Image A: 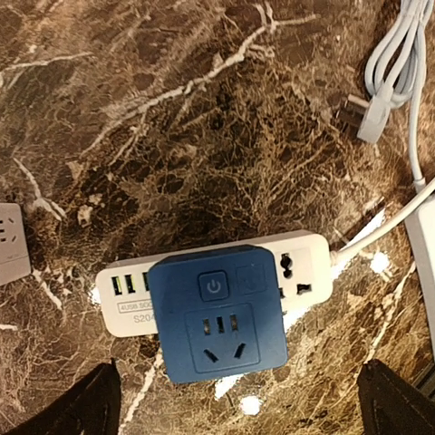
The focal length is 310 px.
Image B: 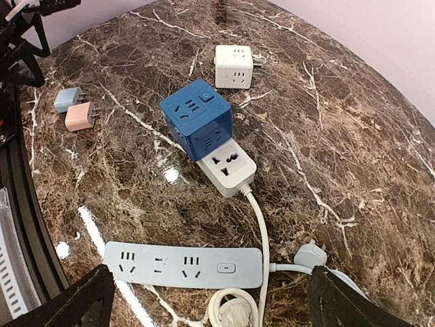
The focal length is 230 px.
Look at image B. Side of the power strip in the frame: left.
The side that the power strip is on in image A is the right.
